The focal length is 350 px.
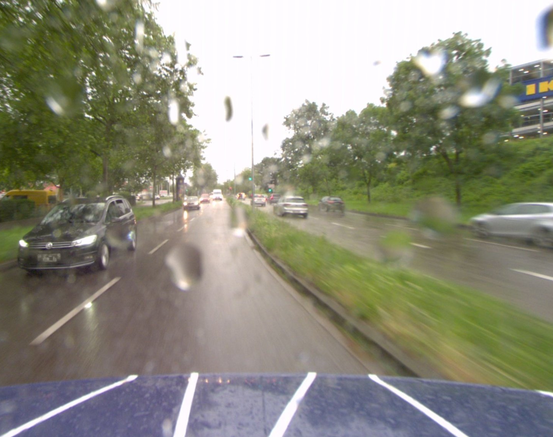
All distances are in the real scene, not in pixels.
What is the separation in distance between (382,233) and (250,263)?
9.45 m

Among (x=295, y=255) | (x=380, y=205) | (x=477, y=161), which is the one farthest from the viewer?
(x=380, y=205)

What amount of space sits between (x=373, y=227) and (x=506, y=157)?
936cm

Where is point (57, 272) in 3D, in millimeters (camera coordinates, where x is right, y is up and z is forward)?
(-4329, -1093, 6124)

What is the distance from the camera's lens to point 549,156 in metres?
32.0

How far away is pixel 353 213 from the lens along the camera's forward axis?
3233 centimetres

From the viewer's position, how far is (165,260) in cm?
887

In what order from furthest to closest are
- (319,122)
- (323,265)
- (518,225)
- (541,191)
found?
(319,122) → (541,191) → (518,225) → (323,265)

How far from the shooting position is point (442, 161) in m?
30.1

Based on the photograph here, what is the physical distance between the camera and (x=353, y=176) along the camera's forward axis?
39.2 metres

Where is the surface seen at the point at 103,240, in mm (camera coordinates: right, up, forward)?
(-3777, -490, 6941)

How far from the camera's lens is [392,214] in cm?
2884

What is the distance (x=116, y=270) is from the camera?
24.9 ft

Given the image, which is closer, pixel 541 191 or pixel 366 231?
pixel 366 231

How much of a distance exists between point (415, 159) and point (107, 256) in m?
24.1

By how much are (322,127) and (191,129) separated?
168 feet

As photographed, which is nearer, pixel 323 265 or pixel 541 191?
pixel 323 265

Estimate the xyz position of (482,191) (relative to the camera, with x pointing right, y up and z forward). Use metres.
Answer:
(16.26, 2.34, 33.69)

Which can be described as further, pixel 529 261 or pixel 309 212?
pixel 309 212

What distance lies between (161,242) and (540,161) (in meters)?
32.0

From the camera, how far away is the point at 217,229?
16618 mm

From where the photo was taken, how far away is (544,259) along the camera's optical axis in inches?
455

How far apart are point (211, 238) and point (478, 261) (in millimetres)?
7957
